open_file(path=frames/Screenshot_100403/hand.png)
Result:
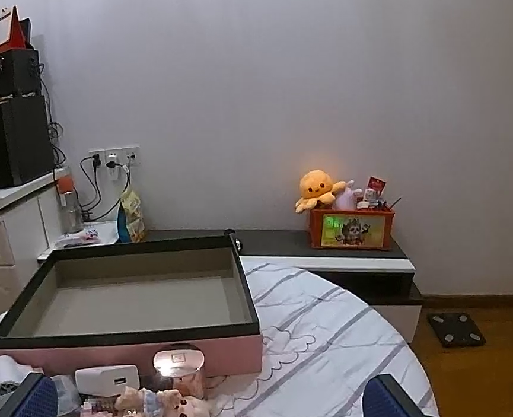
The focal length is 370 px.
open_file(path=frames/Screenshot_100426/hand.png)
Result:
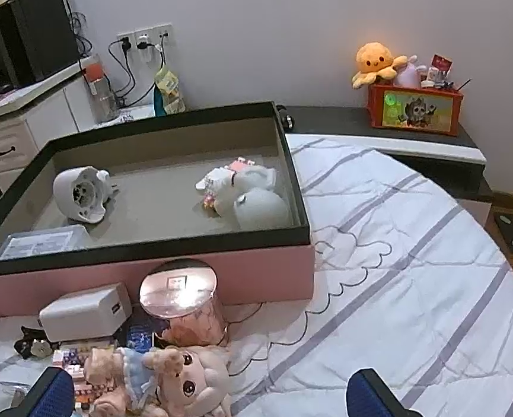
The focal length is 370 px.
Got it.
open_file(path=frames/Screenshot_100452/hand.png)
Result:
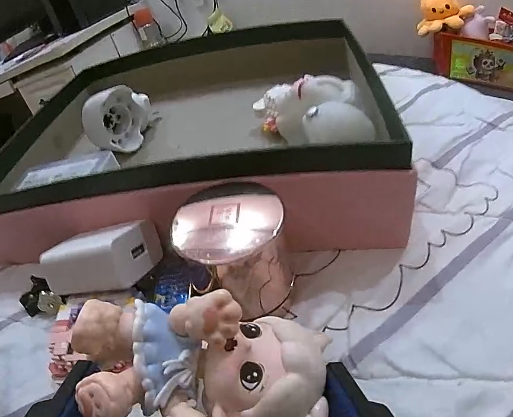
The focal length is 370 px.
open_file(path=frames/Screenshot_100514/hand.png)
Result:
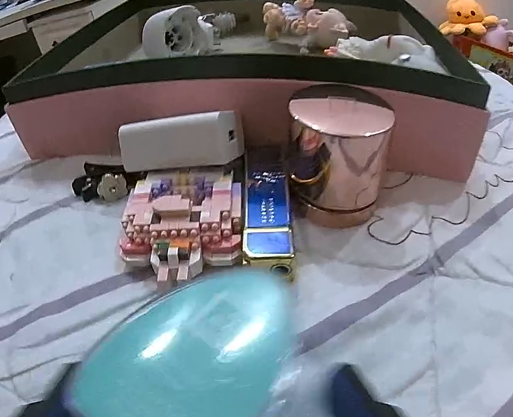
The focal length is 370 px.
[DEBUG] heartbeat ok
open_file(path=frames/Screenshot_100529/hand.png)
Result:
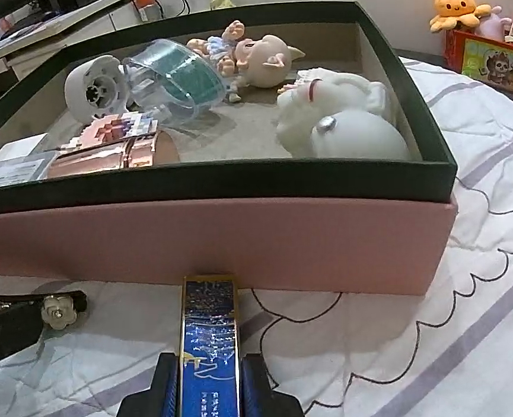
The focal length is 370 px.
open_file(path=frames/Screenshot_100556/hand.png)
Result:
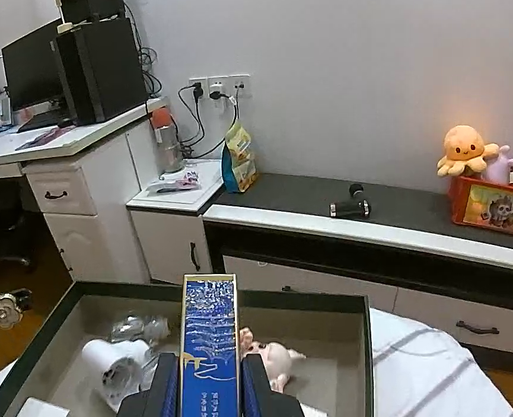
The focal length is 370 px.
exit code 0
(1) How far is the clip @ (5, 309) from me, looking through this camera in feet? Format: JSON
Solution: {"value_ft": 0.4}
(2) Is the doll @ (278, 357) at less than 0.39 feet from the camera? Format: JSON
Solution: {"value": false}
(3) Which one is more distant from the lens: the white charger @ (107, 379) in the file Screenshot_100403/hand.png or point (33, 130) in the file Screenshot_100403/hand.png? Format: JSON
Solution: {"value": "point (33, 130) in the file Screenshot_100403/hand.png"}
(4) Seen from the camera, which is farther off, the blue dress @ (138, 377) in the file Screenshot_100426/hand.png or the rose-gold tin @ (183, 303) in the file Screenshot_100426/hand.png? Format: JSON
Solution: {"value": "rose-gold tin"}
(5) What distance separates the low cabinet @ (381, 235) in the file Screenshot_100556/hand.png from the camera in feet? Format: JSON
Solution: {"value_ft": 3.2}
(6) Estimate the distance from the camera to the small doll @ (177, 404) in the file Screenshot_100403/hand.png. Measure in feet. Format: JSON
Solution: {"value_ft": 0.8}
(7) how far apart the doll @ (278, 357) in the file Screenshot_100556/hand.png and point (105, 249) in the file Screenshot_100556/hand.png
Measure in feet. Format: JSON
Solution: {"value_ft": 3.5}
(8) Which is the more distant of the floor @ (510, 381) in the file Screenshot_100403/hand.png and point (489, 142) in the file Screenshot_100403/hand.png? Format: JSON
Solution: {"value": "point (489, 142) in the file Screenshot_100403/hand.png"}
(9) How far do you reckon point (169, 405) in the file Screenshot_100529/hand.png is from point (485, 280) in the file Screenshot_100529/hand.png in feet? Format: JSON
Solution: {"value_ft": 0.4}
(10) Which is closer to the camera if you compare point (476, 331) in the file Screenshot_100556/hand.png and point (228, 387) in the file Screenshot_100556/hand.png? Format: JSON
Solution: {"value": "point (228, 387) in the file Screenshot_100556/hand.png"}
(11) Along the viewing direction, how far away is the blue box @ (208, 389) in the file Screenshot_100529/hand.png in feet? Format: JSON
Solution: {"value_ft": 0.3}
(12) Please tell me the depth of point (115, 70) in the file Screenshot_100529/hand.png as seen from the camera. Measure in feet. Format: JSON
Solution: {"value_ft": 0.8}
